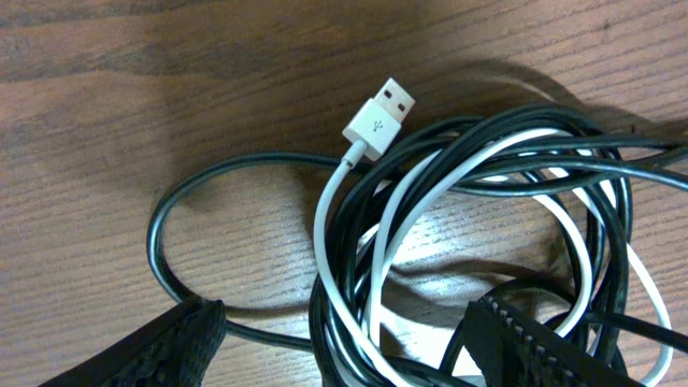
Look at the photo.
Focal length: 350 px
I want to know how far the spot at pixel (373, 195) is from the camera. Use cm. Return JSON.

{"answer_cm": 10.4}

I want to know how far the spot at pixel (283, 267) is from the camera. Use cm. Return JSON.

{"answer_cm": 13.2}

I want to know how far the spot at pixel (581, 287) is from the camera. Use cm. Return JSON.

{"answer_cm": 11.8}

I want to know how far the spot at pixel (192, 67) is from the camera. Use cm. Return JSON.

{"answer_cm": 11.1}

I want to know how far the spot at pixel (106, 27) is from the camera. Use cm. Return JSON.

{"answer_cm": 10.6}

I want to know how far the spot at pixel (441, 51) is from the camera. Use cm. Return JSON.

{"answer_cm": 11.3}

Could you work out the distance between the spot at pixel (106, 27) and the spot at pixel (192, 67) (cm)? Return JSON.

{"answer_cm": 2.7}

